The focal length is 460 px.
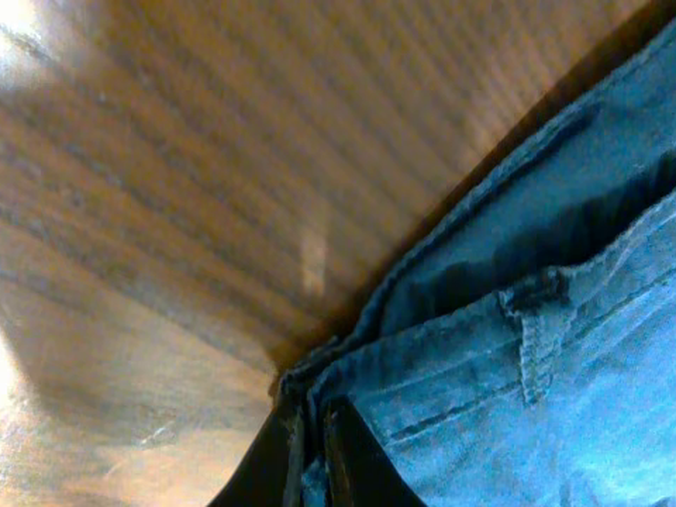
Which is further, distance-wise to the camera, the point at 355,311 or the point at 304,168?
the point at 355,311

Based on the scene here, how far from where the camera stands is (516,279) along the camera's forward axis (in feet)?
0.379

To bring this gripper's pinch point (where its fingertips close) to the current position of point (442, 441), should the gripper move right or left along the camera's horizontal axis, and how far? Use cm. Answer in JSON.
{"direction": "right", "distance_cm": 3.6}

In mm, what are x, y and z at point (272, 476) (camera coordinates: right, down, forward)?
(-9, 30, 61)

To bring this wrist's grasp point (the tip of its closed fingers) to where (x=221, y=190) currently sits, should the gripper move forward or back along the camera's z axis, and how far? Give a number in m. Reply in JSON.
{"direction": "back", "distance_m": 0.021}

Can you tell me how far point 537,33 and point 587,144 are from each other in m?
0.033

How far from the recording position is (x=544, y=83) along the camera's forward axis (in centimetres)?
9.2

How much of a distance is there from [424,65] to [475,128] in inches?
0.72

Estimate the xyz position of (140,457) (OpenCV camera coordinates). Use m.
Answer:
(-0.044, 0.045, 0.099)

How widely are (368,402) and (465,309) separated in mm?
32

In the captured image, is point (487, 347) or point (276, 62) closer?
point (276, 62)

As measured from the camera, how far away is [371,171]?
0.084 metres

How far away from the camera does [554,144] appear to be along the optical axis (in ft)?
0.333

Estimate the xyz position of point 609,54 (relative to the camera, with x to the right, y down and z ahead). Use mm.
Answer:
(56, -41, 96)

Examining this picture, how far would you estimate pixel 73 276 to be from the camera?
2.81 inches

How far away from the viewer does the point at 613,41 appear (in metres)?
0.095

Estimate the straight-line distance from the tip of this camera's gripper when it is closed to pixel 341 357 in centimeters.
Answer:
1.4

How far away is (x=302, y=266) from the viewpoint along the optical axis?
89 millimetres

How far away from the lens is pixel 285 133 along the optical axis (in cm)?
7.3

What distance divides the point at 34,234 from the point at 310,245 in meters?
0.045

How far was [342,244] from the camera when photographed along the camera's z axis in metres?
0.090

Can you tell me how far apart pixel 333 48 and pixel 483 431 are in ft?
0.383

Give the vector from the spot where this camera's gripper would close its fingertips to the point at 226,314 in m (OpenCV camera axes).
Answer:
(-0.016, -0.022, -0.008)

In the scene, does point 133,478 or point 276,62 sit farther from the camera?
point 133,478

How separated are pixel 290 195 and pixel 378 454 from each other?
1.73 inches
